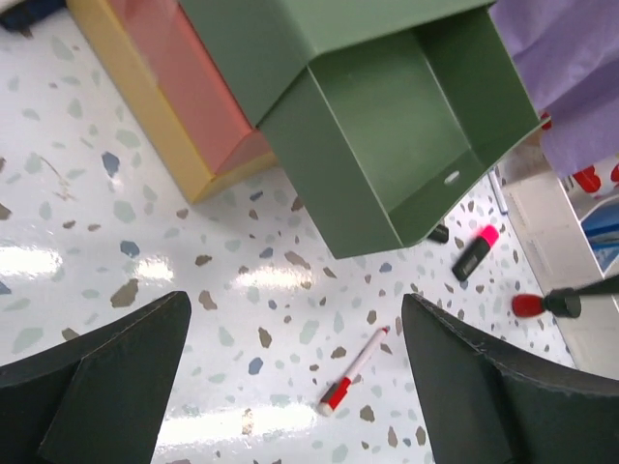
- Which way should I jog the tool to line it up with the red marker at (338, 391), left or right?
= right
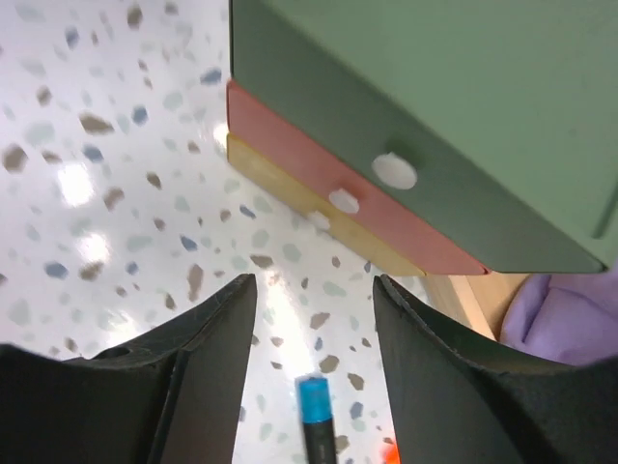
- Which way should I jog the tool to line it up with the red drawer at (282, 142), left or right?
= left
